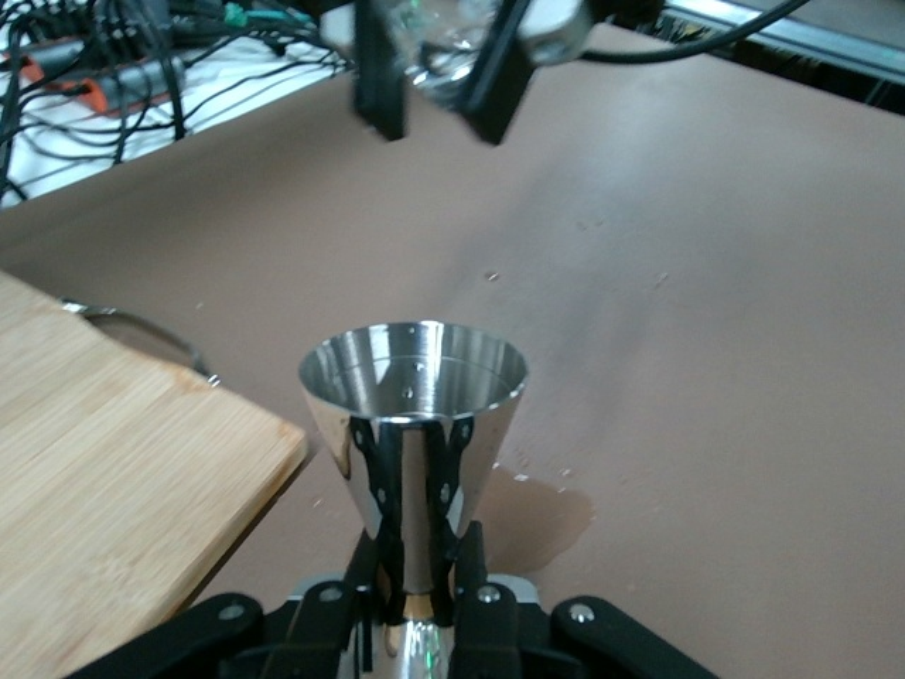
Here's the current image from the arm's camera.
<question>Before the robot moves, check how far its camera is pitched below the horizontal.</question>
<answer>43 degrees</answer>
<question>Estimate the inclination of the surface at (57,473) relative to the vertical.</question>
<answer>89 degrees</answer>
